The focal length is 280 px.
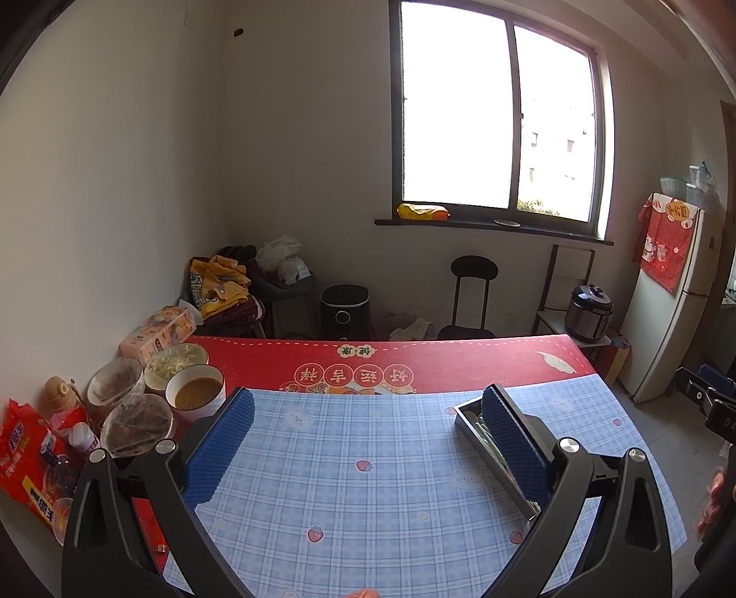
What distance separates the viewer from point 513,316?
5.097 ft

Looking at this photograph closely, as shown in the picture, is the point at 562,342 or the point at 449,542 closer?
the point at 449,542

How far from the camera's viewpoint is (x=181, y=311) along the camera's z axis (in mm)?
778

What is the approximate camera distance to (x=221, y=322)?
0.88m

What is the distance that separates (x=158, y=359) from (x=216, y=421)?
2.515 ft

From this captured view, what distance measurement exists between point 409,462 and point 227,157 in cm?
149.1

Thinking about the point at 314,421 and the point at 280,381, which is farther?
the point at 280,381

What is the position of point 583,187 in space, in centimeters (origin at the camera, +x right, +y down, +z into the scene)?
(141.0, -76.8, 131.4)

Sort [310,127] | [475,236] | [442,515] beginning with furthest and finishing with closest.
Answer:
[475,236] → [310,127] → [442,515]

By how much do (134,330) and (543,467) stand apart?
990 millimetres

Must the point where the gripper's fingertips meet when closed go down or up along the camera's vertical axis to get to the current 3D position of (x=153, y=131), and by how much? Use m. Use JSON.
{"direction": "up", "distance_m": 0.647}

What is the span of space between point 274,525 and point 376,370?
0.43 m

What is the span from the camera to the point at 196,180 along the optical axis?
3.218ft

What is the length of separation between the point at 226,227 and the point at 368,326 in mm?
905

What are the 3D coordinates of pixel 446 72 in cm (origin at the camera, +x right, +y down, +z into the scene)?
(42.2, -122.4, 106.0)

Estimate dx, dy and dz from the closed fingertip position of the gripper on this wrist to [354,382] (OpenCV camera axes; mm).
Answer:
(-25, 145, 519)

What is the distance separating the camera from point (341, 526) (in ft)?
1.13

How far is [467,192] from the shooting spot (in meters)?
1.39

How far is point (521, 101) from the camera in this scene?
1.10 metres

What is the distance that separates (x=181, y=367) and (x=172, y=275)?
0.45 metres

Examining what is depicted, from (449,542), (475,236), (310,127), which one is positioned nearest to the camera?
(449,542)

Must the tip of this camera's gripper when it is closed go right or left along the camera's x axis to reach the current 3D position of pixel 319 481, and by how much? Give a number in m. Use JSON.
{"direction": "left", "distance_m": 0.081}

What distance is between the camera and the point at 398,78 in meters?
1.06

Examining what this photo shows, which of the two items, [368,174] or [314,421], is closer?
[314,421]

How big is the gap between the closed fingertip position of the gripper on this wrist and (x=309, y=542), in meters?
0.38

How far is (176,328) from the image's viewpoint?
0.73 m

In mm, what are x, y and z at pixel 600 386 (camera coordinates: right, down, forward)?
(636, 218, 549)
